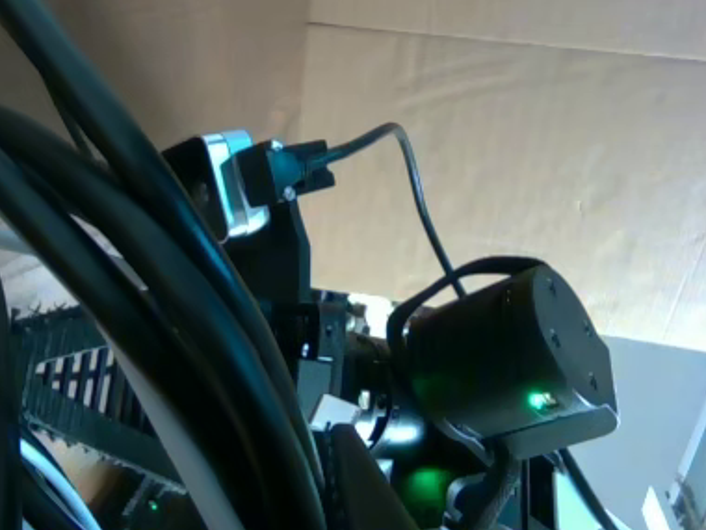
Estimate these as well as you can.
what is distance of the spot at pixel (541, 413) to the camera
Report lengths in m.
About 0.223 meters.
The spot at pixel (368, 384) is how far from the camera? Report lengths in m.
About 0.239 meters.
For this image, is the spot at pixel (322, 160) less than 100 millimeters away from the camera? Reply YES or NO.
NO.
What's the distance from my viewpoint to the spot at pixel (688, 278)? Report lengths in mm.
About 919 millimeters.
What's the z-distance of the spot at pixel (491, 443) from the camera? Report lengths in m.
About 0.249 meters.
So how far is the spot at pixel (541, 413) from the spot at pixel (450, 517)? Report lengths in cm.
About 7.0 centimeters.
